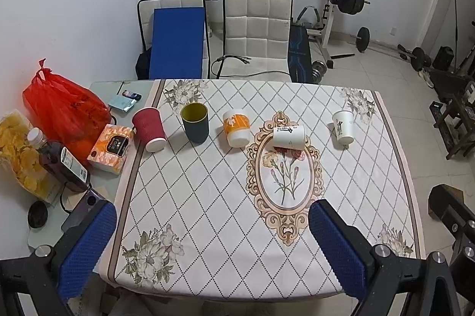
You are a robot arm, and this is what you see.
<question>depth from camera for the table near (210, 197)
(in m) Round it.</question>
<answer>approximately 0.59 metres</answer>
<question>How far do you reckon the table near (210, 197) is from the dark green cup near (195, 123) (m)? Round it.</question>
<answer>approximately 0.20 metres</answer>
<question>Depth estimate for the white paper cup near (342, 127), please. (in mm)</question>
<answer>approximately 630 millimetres</answer>
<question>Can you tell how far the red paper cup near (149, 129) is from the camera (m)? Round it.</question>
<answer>approximately 0.65 metres</answer>
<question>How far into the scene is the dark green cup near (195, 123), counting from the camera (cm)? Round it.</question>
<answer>approximately 61 centimetres</answer>
